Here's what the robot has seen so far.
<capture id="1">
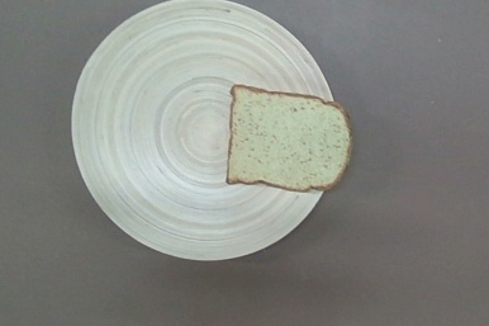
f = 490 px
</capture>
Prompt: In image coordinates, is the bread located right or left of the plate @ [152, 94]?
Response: right

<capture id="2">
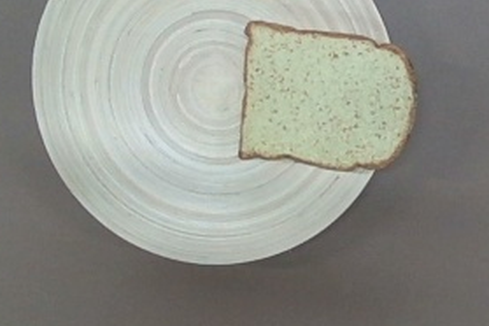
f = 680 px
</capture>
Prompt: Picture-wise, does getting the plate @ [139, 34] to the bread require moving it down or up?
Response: down

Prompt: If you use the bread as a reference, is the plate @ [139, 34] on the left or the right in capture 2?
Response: left

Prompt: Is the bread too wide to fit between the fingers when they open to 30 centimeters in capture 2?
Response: no

